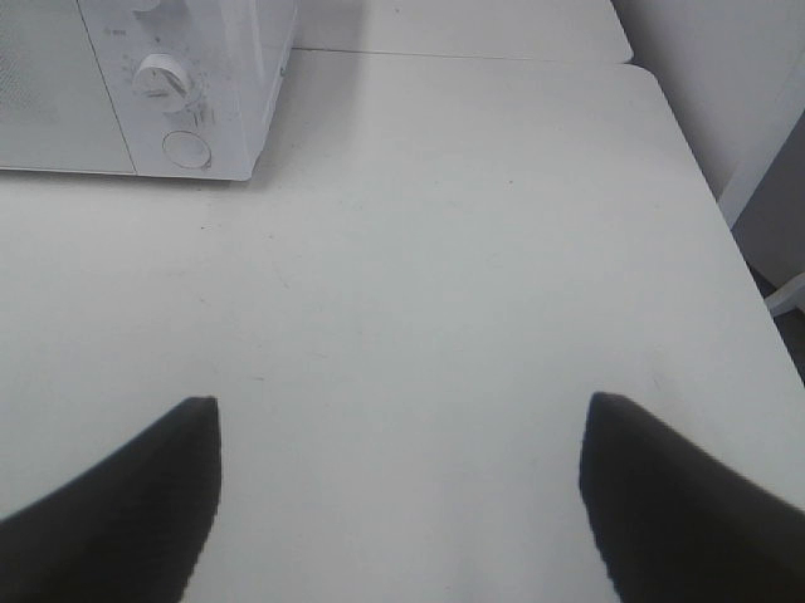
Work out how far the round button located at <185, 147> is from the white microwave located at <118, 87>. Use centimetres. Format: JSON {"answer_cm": 6.3}
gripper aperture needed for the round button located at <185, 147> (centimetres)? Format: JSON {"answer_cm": 3.6}
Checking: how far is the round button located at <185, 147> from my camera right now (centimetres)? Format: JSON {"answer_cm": 49.6}
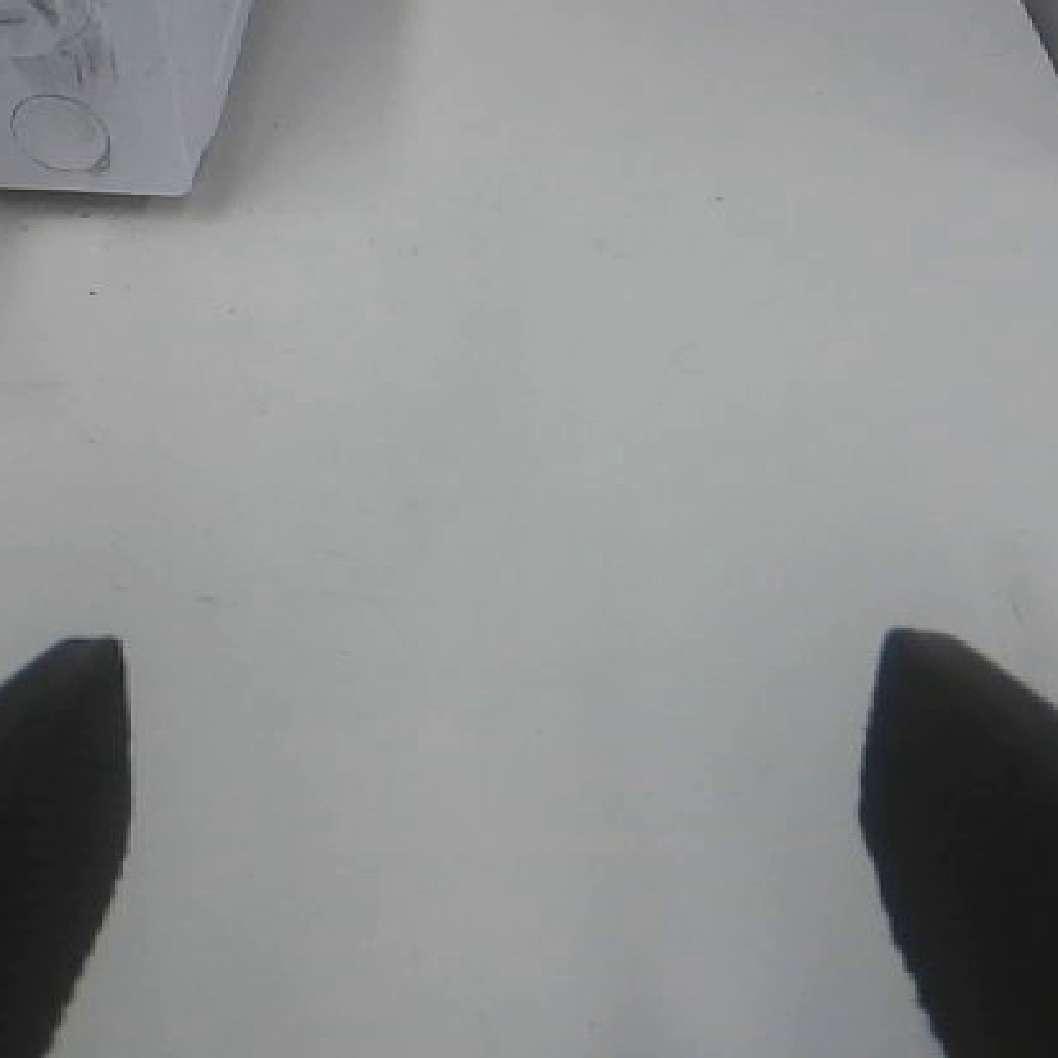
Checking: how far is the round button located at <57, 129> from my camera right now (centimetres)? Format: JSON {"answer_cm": 49.6}
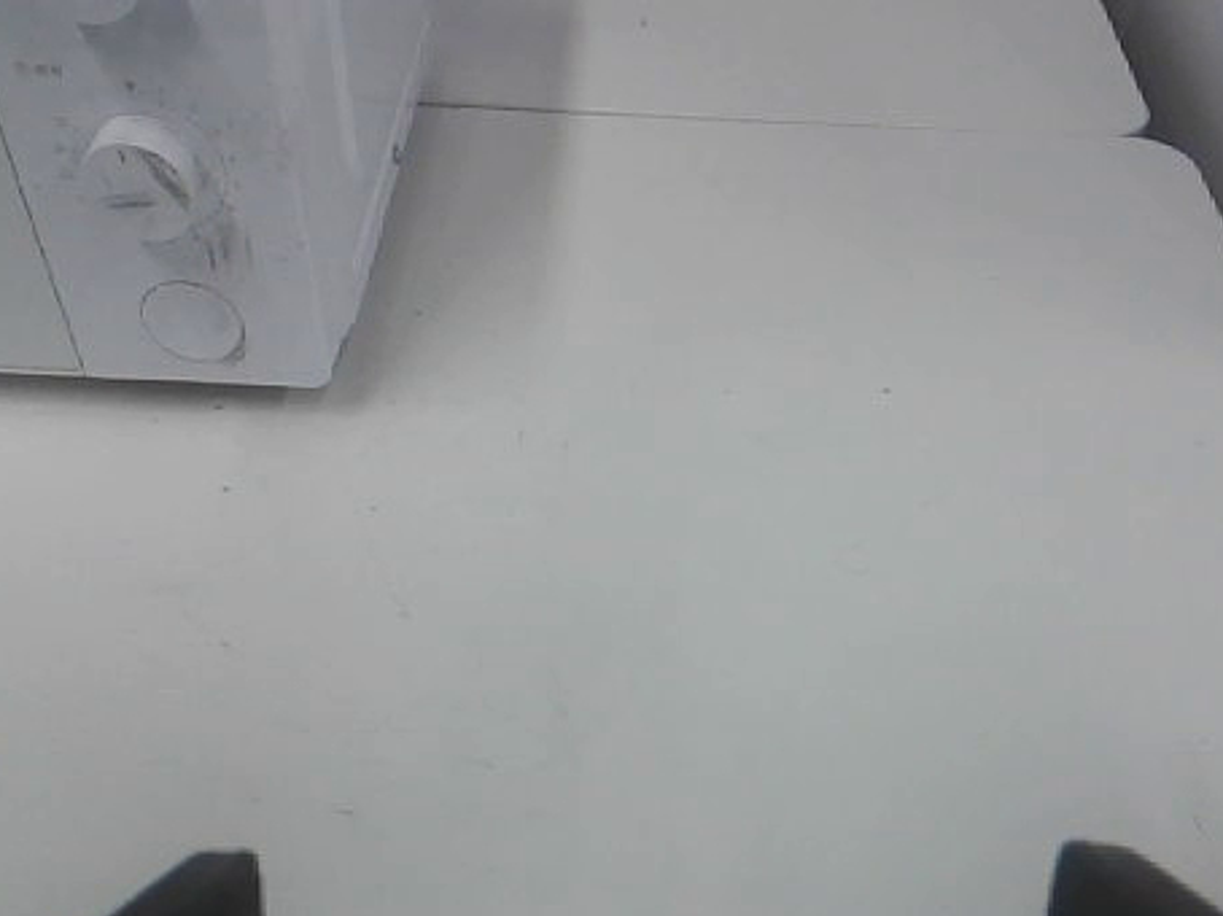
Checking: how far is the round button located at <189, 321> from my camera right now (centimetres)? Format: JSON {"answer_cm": 49.8}
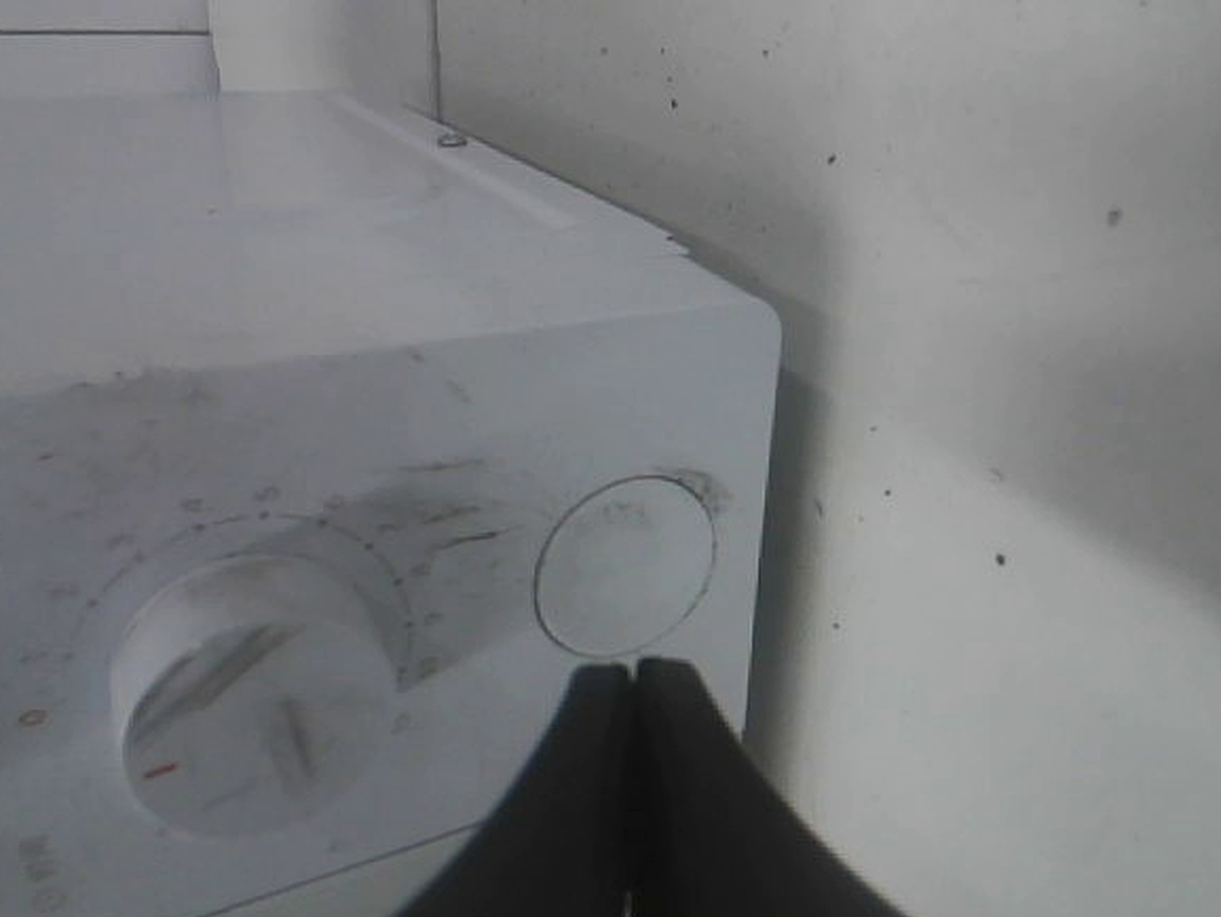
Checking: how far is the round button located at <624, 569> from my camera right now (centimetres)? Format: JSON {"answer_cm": 18.5}
